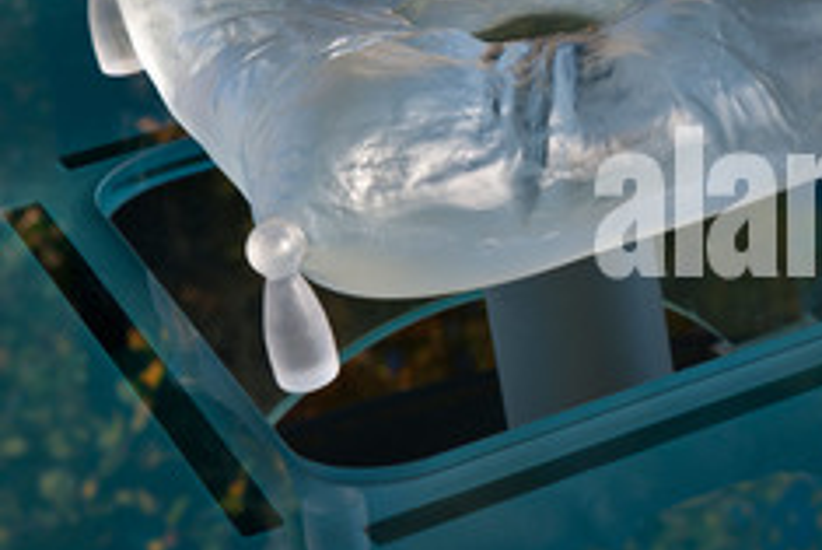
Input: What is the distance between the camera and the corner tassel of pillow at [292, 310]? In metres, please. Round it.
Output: 2.1 meters
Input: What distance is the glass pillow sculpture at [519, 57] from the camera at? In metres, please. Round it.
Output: 2.2 meters
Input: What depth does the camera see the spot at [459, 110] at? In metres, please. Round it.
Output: 2.1 meters
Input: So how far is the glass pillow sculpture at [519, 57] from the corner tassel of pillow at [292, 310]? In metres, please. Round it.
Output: 0.2 meters
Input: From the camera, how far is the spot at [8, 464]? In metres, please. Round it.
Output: 2.2 meters
